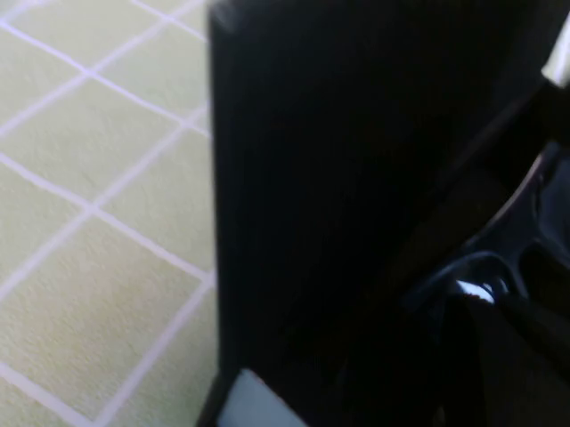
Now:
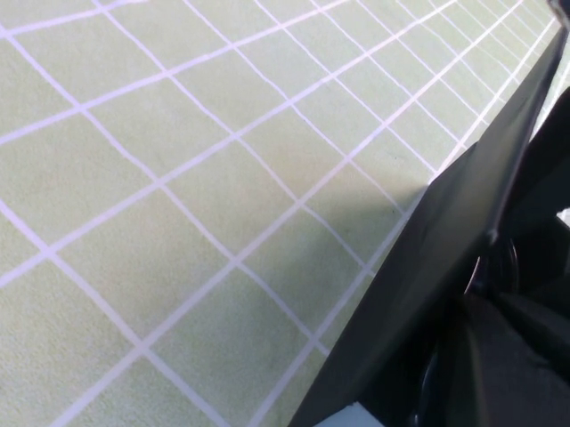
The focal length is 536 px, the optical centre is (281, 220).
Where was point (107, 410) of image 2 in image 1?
out of view
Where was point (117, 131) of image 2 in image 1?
[30, 159]
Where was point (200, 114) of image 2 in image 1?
[136, 109]
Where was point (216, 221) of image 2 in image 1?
[175, 236]
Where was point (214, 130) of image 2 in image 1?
[156, 124]
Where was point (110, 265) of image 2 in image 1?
[38, 331]
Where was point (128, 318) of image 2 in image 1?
[70, 396]
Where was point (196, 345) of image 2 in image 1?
[168, 406]
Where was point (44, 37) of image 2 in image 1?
out of view
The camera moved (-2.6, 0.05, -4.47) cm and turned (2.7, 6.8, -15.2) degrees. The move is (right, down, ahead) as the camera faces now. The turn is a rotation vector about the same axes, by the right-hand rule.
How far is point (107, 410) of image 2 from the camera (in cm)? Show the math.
Match in image 1: out of view, so can't triangulate
Depth ≈ 14.2 cm
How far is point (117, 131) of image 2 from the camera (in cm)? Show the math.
Match in image 1: (30, 159)
Lens distortion: small
Corrected for the turn = (30, 159) rotated by (-2.7, -6.8, 15.2) degrees = (-26, 105)
Disparity in x = -26 - 117 = -143 px
Pixels from centre = -26 - 281 = -307 px
Depth = (focal length · move right - pixels from centre · move ahead) / disparity = (536 · (-2.6) - (-307) · (-4.47)) / (-143) = (-1393.6 - 1372.29) / (-143) = -2765.89 / (-143) = 19.3 cm
